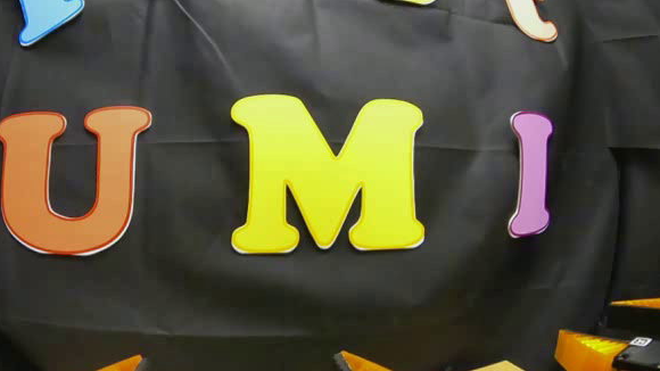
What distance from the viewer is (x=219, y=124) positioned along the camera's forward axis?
1.863ft

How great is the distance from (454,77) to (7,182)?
0.884 m

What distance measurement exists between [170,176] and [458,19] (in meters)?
0.701

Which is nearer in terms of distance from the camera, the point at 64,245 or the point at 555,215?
the point at 64,245

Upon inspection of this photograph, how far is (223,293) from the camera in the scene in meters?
0.543

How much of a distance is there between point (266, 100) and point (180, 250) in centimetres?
31.6

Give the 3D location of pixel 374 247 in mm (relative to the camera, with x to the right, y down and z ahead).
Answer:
(79, 118, 613)

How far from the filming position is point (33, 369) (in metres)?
0.435

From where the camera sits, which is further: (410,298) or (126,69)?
(410,298)

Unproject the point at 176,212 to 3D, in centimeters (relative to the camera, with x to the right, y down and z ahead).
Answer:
(-24.1, 4.6, 53.7)

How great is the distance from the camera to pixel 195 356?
1.713 feet

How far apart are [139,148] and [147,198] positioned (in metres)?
0.096

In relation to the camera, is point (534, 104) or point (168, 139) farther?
point (534, 104)

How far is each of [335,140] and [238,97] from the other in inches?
7.14

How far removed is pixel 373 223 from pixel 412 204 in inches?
3.30

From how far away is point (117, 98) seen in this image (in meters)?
0.529

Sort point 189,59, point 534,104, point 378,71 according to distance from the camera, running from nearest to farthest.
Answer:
point 189,59 → point 378,71 → point 534,104

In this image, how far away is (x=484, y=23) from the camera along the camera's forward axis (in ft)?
2.331

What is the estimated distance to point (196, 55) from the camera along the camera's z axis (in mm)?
567

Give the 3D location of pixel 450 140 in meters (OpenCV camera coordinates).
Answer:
(0.232, -0.099, 0.669)

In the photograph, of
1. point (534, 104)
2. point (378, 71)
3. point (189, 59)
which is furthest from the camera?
point (534, 104)

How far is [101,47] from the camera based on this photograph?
526 mm

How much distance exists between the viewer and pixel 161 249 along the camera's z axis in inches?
20.66
